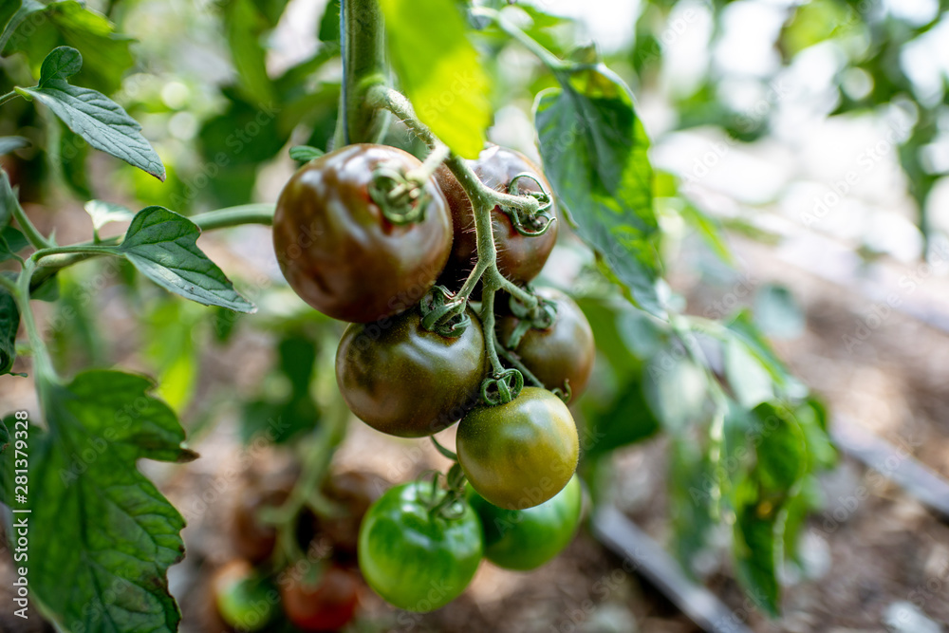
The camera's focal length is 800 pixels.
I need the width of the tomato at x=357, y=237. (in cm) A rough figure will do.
5

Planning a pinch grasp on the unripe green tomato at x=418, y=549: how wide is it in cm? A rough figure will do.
4

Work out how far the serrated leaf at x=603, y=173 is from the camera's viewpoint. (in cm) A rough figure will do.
28

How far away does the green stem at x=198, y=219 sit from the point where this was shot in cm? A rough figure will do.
28

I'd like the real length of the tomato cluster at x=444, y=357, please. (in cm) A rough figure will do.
13

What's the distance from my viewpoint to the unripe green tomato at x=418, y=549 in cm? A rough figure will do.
28

